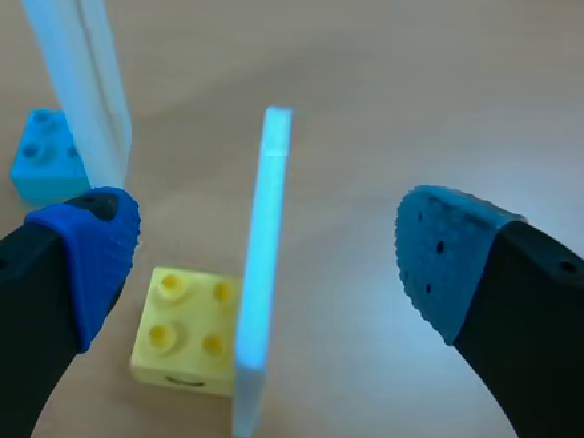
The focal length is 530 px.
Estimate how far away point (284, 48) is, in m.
0.24
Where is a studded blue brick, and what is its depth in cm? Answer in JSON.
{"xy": [45, 173], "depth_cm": 18.3}
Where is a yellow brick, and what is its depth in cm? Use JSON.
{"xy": [188, 324], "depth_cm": 15.2}
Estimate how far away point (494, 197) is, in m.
0.20
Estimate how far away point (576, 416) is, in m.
0.08
